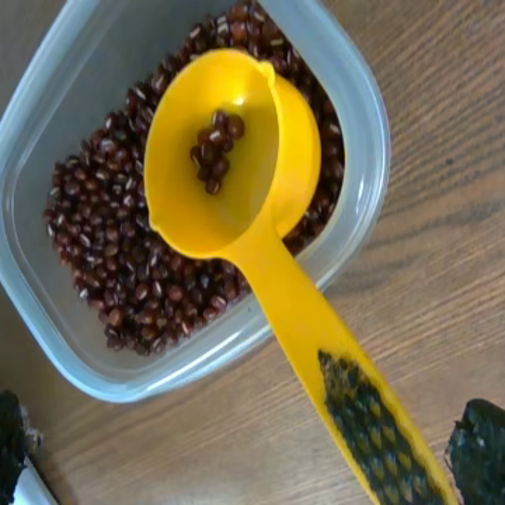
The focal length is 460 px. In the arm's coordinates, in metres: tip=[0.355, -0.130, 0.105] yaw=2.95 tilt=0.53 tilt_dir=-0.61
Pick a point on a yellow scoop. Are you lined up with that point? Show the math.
Yellow scoop: pixel (227, 225)
Where the gripper would land: (297, 361)
Error right in the image ≈ -0.044 m
Error up in the image ≈ 0.027 m
Image right, in the arm's axes = (cos(yaw), sin(yaw)) = (cos(2.95), sin(2.95)) = (-0.982, 0.190)
Image up, in the arm's axes = (-sin(yaw), cos(yaw)) = (-0.190, -0.982)
Move = error right × image right + error up × image up = -0.044 × (-0.982, 0.190) + 0.027 × (-0.190, -0.982) = (0.038, -0.035) m
Goal = tip + move = (0.355, -0.130) + (0.038, -0.035) = (0.393, -0.165) m
Length of the move = √(0.038² + (-0.035)²) = 0.052 m
Lined up (within 0.02 m)? 0.052 ≥ 0.02, so no
